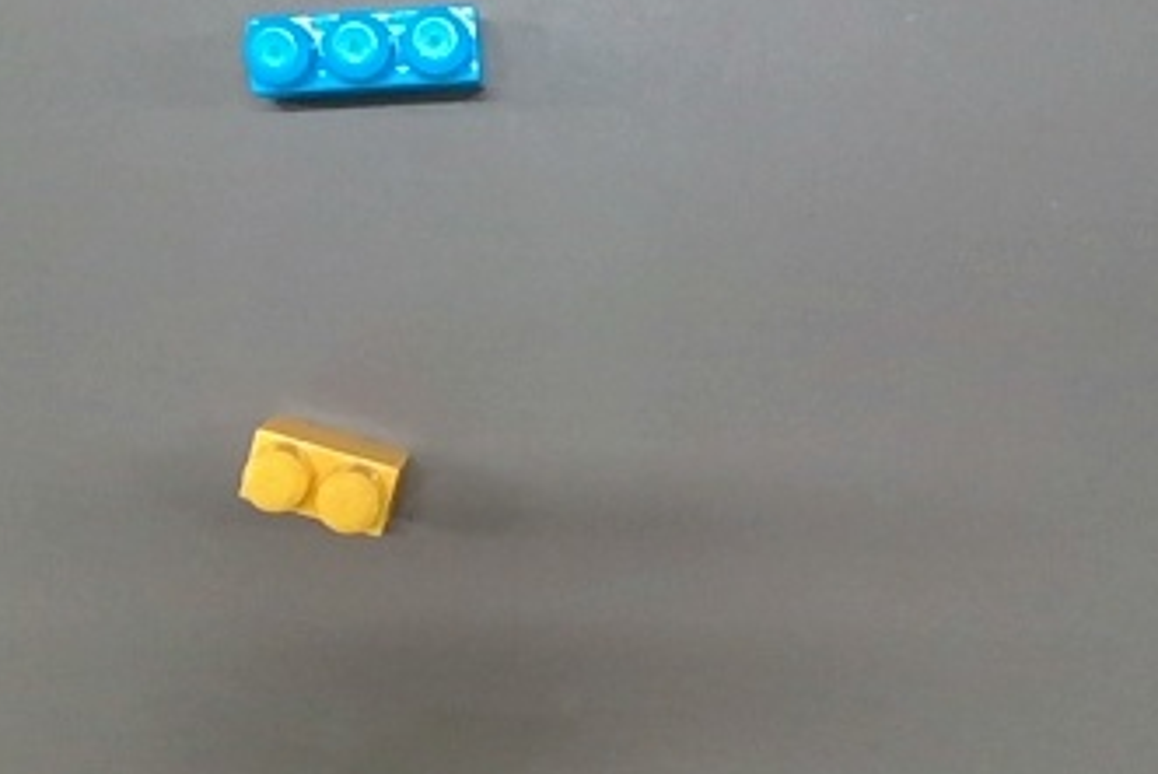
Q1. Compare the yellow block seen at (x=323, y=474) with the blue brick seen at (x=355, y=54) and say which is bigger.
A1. blue brick

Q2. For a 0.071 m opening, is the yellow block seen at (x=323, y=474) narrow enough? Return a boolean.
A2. true

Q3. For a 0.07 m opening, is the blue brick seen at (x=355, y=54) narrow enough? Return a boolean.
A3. true

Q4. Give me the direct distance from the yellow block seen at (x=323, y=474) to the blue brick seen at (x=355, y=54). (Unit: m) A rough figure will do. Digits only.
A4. 0.17

